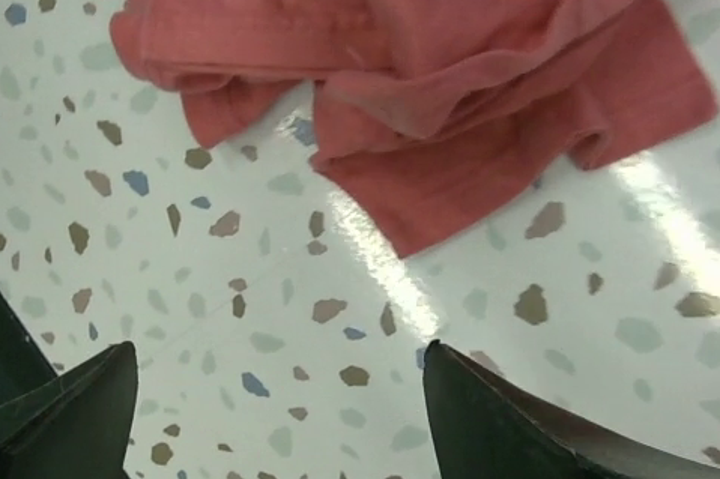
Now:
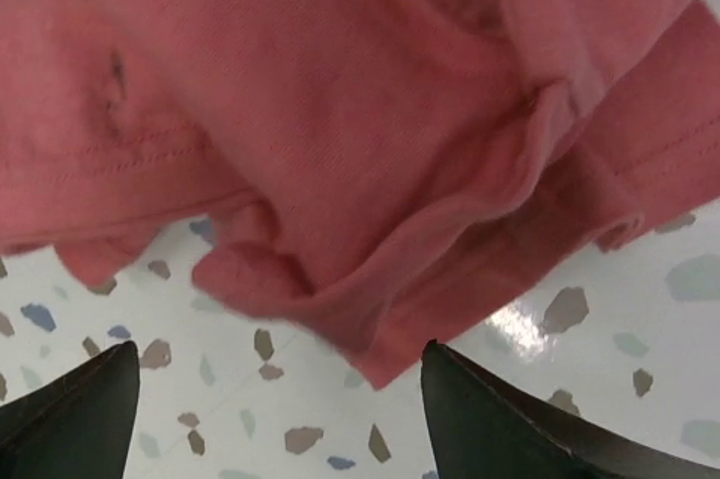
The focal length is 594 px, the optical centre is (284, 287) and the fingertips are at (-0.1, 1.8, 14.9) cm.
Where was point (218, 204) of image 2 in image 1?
[331, 74]
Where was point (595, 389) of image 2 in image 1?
[560, 285]
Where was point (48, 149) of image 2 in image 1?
[233, 8]
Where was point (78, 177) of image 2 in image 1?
[249, 30]
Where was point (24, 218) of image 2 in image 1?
[202, 51]
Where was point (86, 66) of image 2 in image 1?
out of view
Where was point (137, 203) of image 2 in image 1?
[282, 57]
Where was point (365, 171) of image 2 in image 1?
[453, 26]
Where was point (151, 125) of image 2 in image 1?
[303, 7]
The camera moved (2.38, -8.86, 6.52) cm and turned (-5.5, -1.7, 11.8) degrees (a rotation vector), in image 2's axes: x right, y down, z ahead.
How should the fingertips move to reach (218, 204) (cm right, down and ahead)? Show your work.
In image 1: (331, 74)
Lens distortion: small
Without the rotation = (331, 74) rotated by (5.5, 1.7, -11.8) degrees = (298, 0)
Parallax in y = 0 - 204 = -204 px
Pixels from centre = 0 - 287 = -287 px
Depth = (focal length * move down - pixels from centre * move ahead) / parallax = (594 * (-8.86) - (-287) * 6.52) / (-204) = (-5262.84 - (-1871.24)) / (-204) = -3391.6 / (-204) = 16.6 cm
Right of the camera = (x - centre x) * depth / focal length = (218 - 284) * 16.6 / 594 = -1.8 cm
Down from the camera = (y - centre y) * depth / focal length = (204 - 287) * 16.6 / 594 = -2.3 cm
Offset = (right, down, depth) - fingertips = (-1.8, -2.3, 16.6) - (-0.1, 1.8, 14.9) = (-1.7, -4.1, 1.7) cm
Between the fingers? no
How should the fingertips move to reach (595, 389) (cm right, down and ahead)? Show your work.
In image 1: (560, 285)
Lens distortion: small
Without the rotation = (560, 285) rotated by (5.5, 1.7, -11.8) degrees = (572, 168)
Parallax in y = 168 - 389 = -221 px
Pixels from centre = 168 - 287 = -119 px
Depth = (focal length * move down - pixels from centre * move ahead) / parallax = (594 * (-8.86) - (-119) * 6.52) / (-221) = (-5262.84 - (-775.88)) / (-221) = -4486.96 / (-221) = 20.3 cm
Right of the camera ~ 10.8 cm
Down from the camera ~ 3.5 cm
Offset = (right, down, depth) - fingertips = (10.8, 3.5, 20.3) - (-0.1, 1.8, 14.9) = (10.9, 1.7, 5.4) cm
Between the fingers? no
